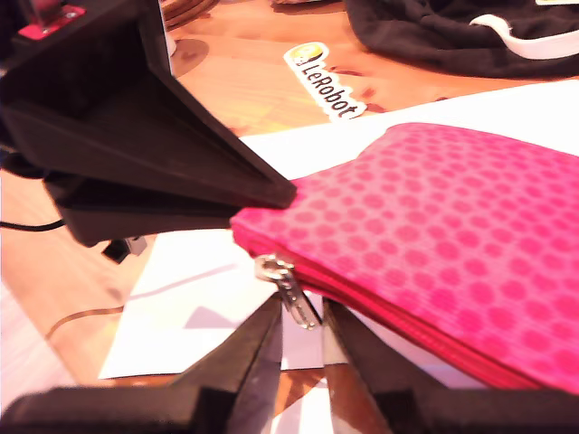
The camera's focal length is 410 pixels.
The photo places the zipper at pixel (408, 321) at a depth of 9.8cm.
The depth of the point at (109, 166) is 12.0cm.
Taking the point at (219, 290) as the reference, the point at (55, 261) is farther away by 6.2cm.
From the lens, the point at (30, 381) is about 22.5cm away.
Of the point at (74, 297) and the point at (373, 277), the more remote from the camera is the point at (74, 297).
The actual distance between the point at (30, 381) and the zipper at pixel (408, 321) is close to 22.4cm.
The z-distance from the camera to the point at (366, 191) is 12.2cm.
